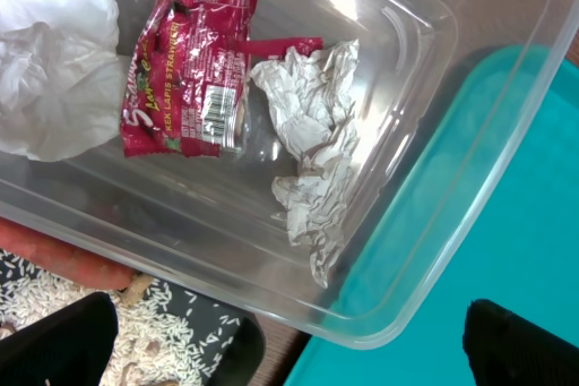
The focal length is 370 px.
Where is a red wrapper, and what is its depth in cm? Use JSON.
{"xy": [190, 69], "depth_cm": 19.9}
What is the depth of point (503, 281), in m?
0.28
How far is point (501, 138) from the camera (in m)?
0.15
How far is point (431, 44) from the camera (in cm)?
23.4
